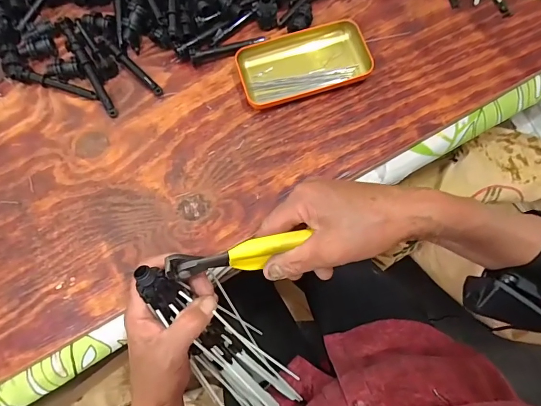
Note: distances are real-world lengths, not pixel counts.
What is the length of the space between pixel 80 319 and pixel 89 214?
10.6cm

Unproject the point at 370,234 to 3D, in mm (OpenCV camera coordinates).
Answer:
(71, 23, 271)

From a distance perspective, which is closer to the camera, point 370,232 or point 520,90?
point 370,232

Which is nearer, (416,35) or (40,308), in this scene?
(40,308)

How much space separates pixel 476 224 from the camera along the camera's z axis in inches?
10.60

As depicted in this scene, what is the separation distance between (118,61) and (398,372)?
18.87 inches

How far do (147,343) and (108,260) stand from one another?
0.114m

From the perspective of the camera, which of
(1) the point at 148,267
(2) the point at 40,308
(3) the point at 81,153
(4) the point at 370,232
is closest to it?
(4) the point at 370,232

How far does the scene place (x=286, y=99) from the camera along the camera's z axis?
1.403ft

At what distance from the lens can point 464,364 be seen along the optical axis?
481mm

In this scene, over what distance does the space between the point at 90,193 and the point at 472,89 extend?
0.435m

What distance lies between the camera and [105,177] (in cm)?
41.2

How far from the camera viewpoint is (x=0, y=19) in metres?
0.452

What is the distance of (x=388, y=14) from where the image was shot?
46.4cm

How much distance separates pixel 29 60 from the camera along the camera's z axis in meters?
0.460

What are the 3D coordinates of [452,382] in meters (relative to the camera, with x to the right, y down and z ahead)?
(0.202, 0.199, 0.424)

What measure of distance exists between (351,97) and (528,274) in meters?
0.246

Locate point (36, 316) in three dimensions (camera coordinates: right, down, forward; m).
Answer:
(-0.228, 0.111, 0.372)

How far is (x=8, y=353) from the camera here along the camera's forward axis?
36.4cm

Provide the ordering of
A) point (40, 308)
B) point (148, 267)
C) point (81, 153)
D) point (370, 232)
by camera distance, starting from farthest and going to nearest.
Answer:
point (81, 153) → point (40, 308) → point (148, 267) → point (370, 232)

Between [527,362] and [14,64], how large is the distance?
1.386 meters

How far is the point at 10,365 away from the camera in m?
0.358
